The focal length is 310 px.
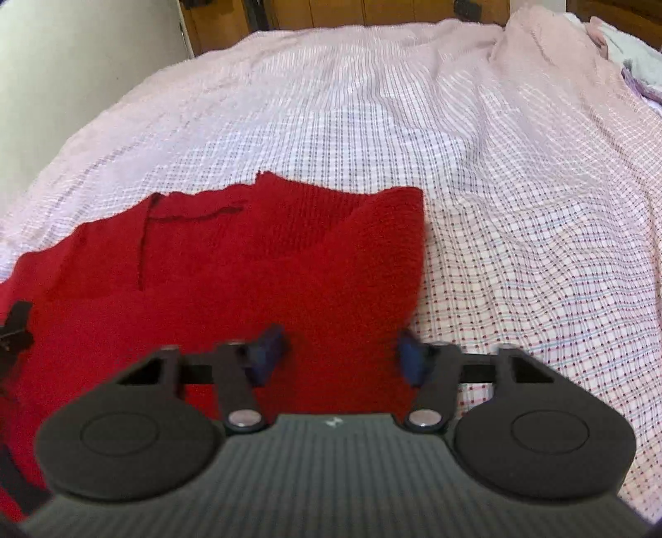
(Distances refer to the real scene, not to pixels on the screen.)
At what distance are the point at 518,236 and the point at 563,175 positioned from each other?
11.7cm

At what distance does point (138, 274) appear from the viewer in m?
0.231

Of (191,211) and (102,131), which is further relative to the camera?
(102,131)

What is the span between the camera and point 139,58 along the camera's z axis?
1.897 meters

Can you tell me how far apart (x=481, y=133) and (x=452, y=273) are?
200 mm

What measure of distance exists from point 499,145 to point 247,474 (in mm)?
337

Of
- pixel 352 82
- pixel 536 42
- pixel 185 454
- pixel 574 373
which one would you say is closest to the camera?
pixel 185 454

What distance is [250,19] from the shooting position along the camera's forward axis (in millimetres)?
2176

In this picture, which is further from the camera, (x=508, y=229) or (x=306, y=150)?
(x=306, y=150)

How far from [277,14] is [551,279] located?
298.4 cm

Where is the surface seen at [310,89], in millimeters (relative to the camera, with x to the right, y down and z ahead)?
(-40, -279, 445)

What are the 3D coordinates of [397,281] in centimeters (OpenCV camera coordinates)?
(3.3, 1.1, 16.1)

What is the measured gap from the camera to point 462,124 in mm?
300

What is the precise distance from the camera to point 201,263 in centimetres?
22.5

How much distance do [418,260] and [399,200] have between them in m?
0.040

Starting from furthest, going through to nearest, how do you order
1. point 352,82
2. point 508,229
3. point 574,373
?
point 352,82 > point 508,229 > point 574,373

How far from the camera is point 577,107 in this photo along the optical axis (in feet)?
1.021

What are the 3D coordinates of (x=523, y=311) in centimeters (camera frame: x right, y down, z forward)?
(11.3, 3.0, 15.8)

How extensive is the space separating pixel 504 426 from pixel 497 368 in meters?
0.029

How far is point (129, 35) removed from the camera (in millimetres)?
1691

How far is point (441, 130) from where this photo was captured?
297 mm

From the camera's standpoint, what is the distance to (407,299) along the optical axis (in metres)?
0.157

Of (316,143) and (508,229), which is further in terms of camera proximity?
(316,143)
